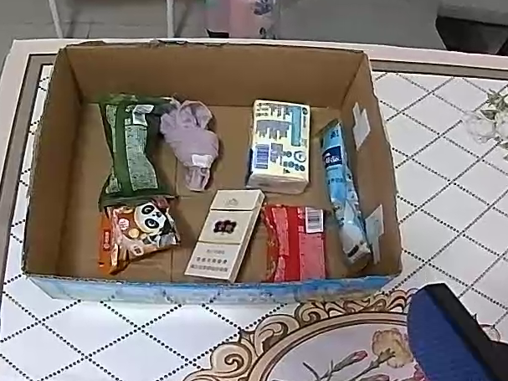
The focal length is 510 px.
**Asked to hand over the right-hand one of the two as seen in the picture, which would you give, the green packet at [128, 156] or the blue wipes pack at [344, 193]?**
the blue wipes pack

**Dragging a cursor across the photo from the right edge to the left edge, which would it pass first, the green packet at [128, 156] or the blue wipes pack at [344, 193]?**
the blue wipes pack

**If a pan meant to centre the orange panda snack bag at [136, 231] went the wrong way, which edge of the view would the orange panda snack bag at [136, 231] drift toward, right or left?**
left

